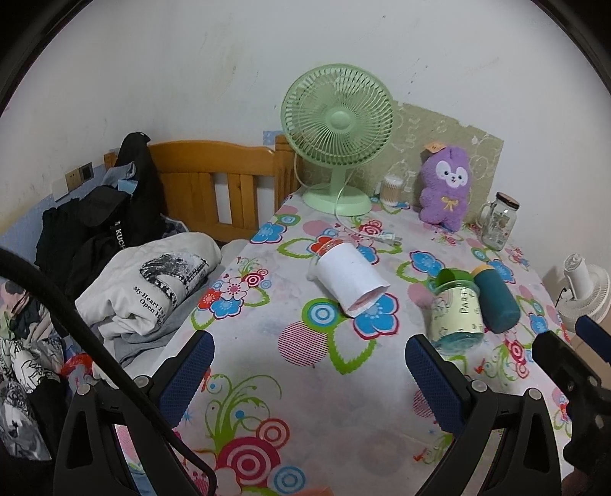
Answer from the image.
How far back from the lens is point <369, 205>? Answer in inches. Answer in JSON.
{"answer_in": 22.0}
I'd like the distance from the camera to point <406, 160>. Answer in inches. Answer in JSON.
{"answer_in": 21.9}
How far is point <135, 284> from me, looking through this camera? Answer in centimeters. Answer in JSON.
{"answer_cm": 36.5}
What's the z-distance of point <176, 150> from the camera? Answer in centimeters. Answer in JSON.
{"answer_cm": 64.7}
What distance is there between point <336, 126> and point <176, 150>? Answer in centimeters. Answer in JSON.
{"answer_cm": 60.1}
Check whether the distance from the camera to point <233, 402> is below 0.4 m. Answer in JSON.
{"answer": true}
